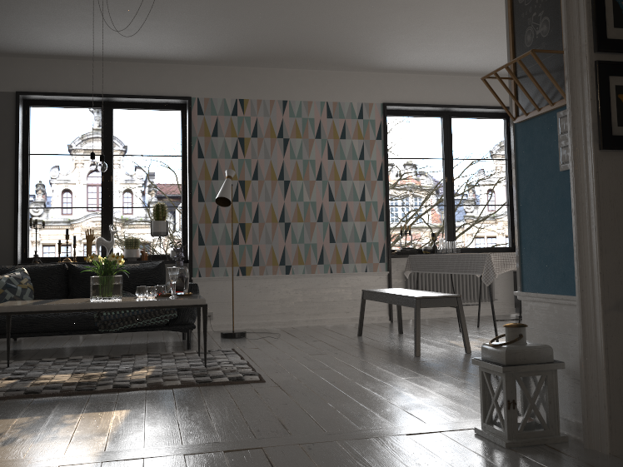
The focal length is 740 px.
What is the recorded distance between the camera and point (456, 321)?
853cm

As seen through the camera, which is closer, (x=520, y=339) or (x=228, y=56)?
(x=520, y=339)

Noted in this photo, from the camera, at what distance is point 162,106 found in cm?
847

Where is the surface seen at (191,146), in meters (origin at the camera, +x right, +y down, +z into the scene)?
(-1.35, -0.98, 8.29)

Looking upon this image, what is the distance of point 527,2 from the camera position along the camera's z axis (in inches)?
132

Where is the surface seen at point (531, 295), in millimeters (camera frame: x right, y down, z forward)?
(1012, 283, 3361)

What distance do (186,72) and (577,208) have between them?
6.19 meters

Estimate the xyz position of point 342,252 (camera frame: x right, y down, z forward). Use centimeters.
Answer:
(37, 22, 865)

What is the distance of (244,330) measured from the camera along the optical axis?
7.59 m

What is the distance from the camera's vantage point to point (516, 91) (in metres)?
3.49

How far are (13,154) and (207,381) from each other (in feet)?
14.6

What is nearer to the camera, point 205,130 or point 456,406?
point 456,406

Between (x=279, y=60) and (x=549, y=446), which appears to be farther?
(x=279, y=60)

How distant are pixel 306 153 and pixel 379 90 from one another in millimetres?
1203

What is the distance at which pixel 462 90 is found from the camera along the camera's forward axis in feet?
29.7

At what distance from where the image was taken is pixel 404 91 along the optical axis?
8880 millimetres

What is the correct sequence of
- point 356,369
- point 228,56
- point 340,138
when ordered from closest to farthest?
point 356,369
point 228,56
point 340,138

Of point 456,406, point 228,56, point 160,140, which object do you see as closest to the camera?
point 456,406

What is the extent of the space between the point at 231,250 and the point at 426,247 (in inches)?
101

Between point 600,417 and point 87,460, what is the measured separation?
202 cm

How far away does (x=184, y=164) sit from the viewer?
334 inches

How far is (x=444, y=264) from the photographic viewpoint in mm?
6683

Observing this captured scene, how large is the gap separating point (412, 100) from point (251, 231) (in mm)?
2537
